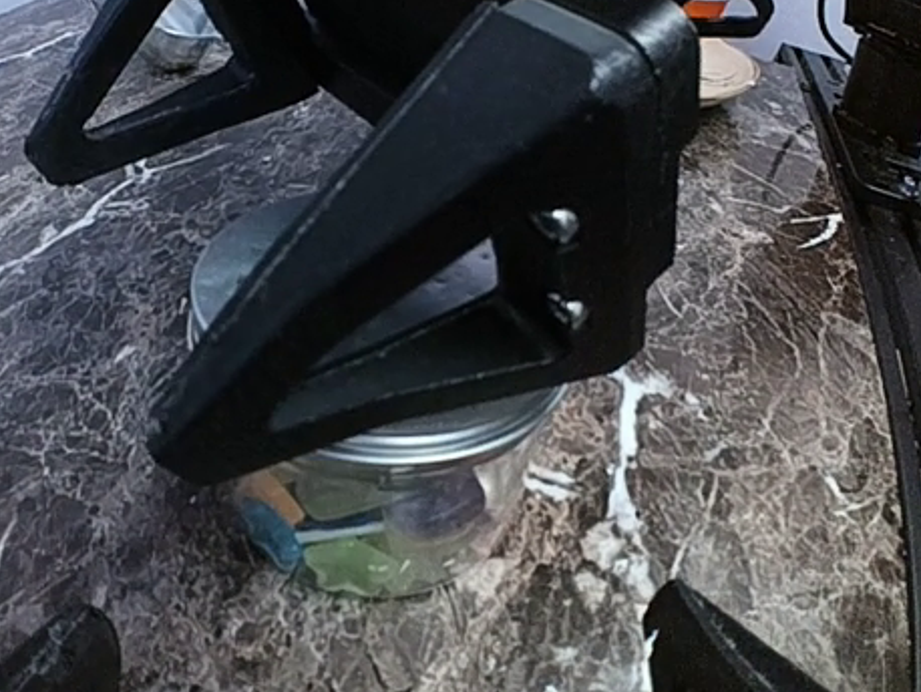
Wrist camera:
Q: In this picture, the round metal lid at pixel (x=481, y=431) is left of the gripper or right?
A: right
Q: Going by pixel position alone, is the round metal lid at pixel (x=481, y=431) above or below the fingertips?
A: above
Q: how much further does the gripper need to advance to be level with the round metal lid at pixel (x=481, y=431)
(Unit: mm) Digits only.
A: 37
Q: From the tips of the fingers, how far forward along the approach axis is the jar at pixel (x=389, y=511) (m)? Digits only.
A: 0.038
